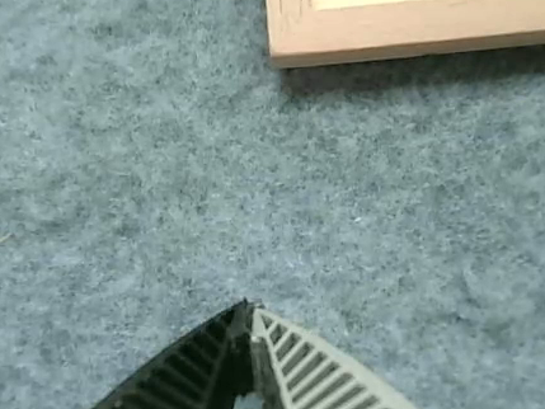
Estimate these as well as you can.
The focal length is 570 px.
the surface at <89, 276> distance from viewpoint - 134 mm
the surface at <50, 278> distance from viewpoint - 134 mm
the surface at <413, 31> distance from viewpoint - 126 mm
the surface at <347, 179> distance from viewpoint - 132 mm
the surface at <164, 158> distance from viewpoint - 136 mm
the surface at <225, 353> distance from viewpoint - 110 mm
